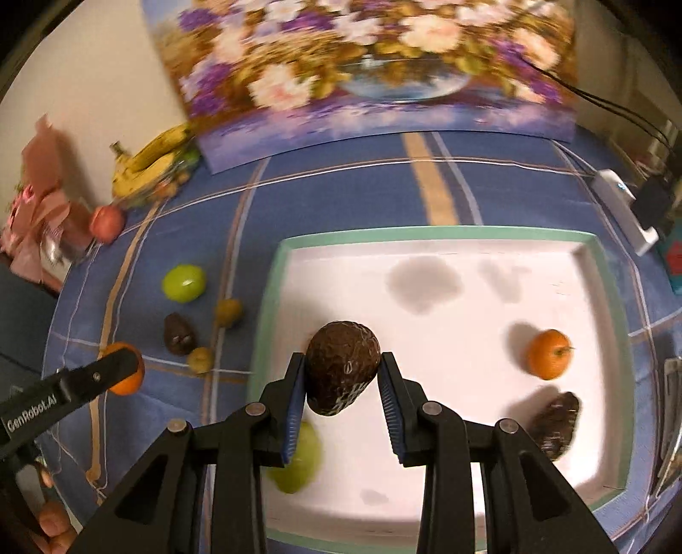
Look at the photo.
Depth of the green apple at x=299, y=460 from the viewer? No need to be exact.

0.13 meters.

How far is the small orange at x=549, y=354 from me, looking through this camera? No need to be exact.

0.13 meters.

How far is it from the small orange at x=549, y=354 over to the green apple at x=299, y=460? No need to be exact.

0.17 meters.

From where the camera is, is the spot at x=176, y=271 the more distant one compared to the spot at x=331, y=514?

Yep.

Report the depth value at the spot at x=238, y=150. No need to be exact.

0.32 meters.

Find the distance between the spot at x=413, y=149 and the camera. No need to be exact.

0.27 meters.

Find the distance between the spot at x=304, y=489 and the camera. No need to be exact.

0.15 meters.

